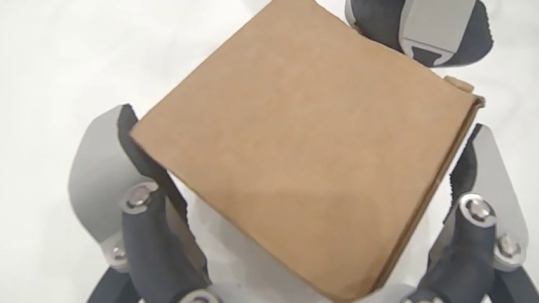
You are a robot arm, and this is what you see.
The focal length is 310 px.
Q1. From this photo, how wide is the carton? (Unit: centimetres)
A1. My estimate is 8.6 cm.

